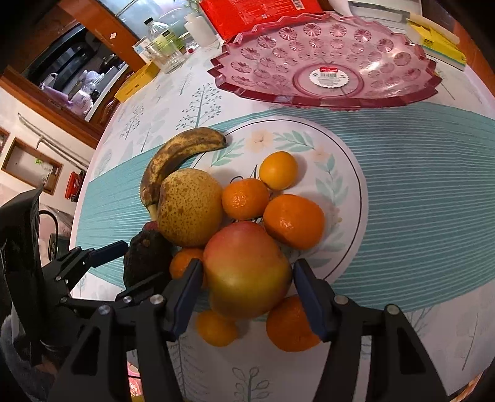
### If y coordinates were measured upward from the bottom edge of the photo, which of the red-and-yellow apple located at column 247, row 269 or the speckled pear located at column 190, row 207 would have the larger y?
The speckled pear.

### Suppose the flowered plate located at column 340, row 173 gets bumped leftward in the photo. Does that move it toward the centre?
Yes.

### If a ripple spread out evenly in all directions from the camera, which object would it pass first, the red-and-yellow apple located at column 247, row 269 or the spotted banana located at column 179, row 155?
The red-and-yellow apple.

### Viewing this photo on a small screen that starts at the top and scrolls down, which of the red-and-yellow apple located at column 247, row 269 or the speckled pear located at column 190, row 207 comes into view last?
The red-and-yellow apple.

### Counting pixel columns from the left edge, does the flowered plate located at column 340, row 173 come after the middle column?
Yes.

